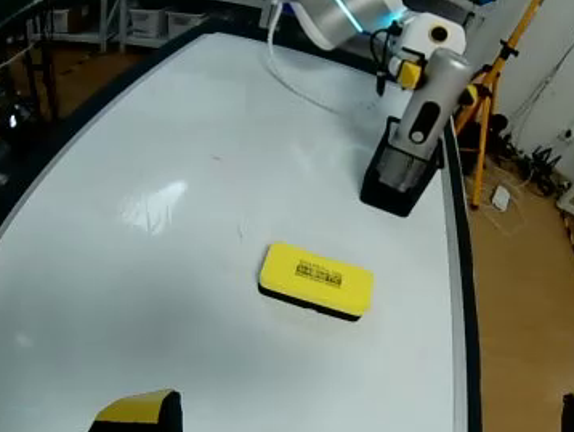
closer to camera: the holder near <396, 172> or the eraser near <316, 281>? the eraser
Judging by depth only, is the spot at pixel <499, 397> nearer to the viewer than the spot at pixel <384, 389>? no
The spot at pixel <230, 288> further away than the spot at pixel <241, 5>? no
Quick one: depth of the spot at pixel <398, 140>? approx. 36.9 centimeters
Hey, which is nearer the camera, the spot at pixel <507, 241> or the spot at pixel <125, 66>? the spot at pixel <507, 241>
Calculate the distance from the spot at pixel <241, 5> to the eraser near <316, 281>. approx. 222.1 centimeters
